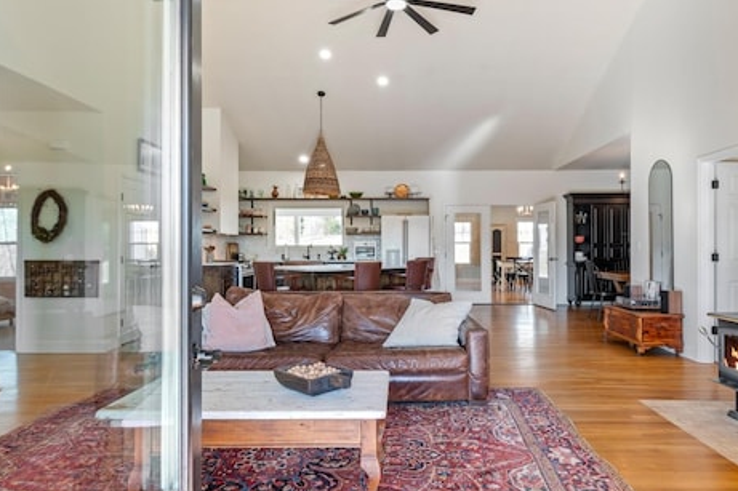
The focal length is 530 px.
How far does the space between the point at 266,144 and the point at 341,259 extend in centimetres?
245

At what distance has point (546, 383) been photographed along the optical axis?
434 cm

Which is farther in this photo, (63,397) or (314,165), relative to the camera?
(314,165)

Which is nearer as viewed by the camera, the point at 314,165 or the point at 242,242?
the point at 314,165

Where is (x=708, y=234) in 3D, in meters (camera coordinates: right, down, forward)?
(3.35, -0.11, 4.98)

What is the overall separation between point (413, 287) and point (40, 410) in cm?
580

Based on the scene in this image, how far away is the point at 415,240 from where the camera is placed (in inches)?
391

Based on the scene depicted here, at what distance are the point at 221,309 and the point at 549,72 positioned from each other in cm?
565

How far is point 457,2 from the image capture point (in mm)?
6256

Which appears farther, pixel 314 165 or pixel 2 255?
pixel 314 165

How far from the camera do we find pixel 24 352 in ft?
4.06

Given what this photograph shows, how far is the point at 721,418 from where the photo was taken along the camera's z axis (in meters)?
3.46

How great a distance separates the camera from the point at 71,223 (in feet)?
5.26

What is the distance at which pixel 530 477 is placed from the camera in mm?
2657

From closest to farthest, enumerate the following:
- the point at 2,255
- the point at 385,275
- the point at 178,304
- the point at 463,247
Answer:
1. the point at 2,255
2. the point at 178,304
3. the point at 385,275
4. the point at 463,247

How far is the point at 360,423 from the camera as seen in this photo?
2350 mm

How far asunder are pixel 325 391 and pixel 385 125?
21.8 feet

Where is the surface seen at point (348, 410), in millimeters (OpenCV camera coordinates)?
(-87, 722, 2338)

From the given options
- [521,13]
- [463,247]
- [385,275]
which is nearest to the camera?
[521,13]

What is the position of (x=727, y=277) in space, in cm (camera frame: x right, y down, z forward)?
(356, 32, 501)

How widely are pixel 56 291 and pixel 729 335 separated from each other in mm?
3922

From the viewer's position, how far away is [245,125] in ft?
28.7

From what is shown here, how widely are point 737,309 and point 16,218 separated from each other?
234 inches
